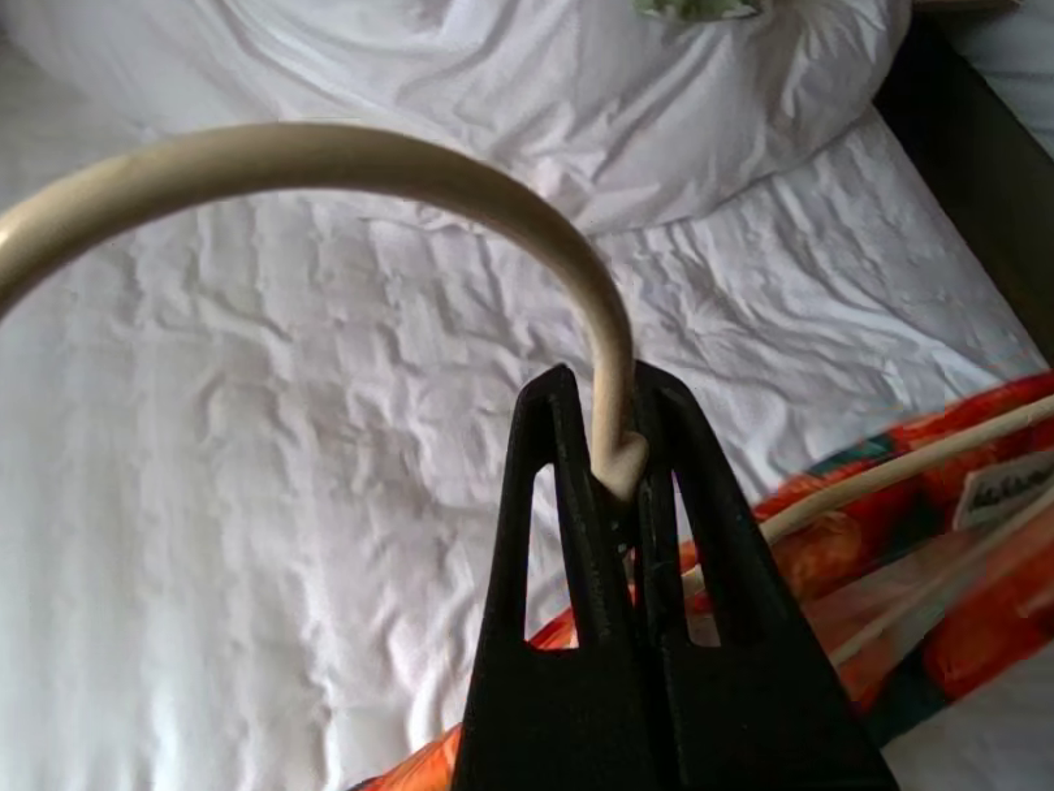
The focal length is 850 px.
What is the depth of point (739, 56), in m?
0.93
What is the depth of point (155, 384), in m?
0.84
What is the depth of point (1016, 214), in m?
1.73
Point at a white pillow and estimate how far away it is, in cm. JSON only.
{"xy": [491, 53], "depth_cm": 86.5}
